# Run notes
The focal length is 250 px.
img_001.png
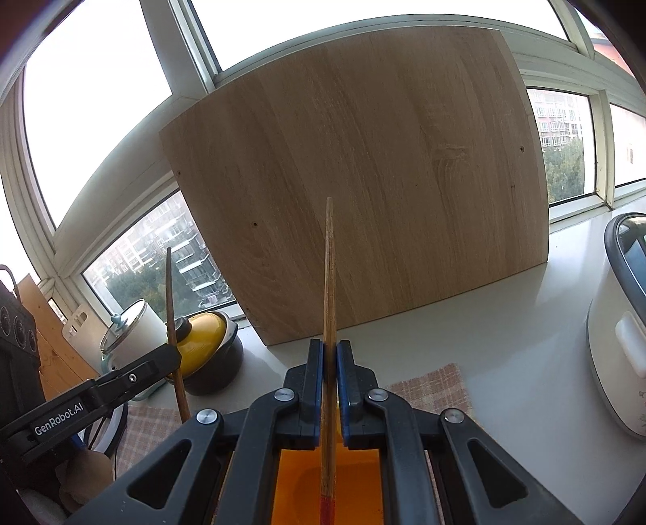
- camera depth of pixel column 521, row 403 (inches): 7.4
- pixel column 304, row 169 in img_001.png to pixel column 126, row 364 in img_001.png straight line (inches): 19.6
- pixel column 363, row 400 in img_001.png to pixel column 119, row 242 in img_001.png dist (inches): 26.6
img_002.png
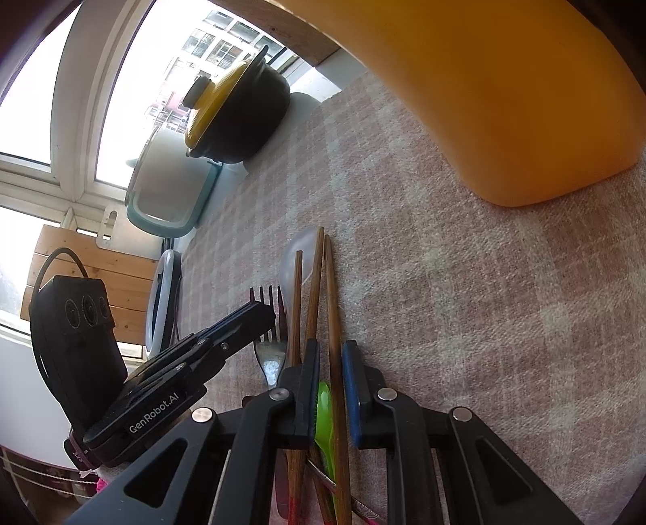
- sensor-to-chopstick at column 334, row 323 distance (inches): 5.2
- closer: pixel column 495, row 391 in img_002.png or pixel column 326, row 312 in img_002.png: pixel column 495, row 391 in img_002.png
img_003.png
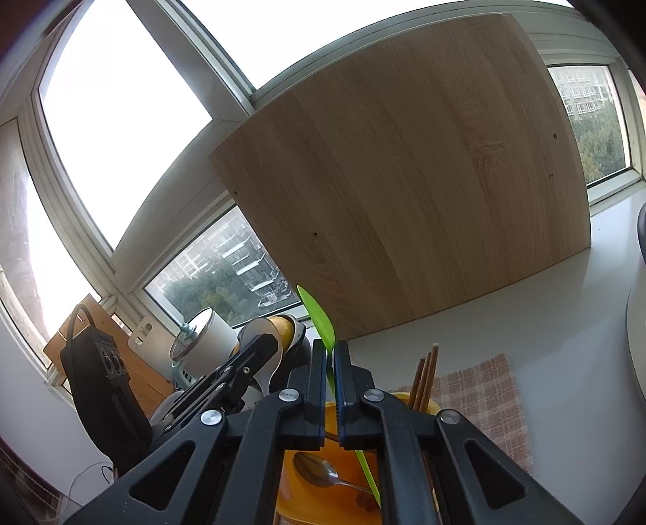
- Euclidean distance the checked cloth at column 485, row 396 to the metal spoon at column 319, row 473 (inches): 8.2
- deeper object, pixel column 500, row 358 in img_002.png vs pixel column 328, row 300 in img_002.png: pixel column 328, row 300 in img_002.png
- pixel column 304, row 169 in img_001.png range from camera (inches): 11.4
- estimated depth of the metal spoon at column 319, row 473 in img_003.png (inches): 7.3
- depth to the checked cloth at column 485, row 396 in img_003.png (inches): 9.1
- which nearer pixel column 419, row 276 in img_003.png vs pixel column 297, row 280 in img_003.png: pixel column 419, row 276 in img_003.png
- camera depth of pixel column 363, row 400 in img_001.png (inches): 3.1
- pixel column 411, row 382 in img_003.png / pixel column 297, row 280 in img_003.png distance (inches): 9.6
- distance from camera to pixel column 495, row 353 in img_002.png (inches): 3.0
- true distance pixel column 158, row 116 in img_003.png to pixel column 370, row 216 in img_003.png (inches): 19.1
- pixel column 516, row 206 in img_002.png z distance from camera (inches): 3.1
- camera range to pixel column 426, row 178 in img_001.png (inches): 11.1
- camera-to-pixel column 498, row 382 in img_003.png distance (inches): 9.1
